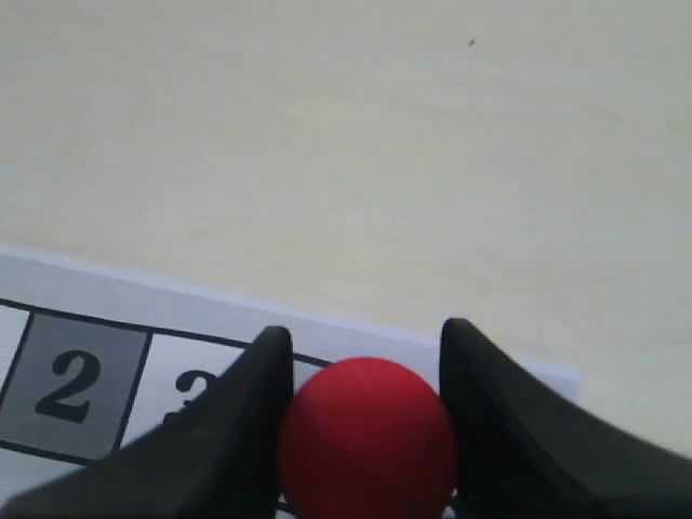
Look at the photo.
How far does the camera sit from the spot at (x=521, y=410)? Around 77 mm.
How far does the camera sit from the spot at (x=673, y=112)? Around 212 mm.
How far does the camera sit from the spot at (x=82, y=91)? Around 226 mm.
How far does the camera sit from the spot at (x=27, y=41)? Around 235 mm.
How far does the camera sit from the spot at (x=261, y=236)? Around 203 mm.
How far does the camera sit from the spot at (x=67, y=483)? Around 60 mm.
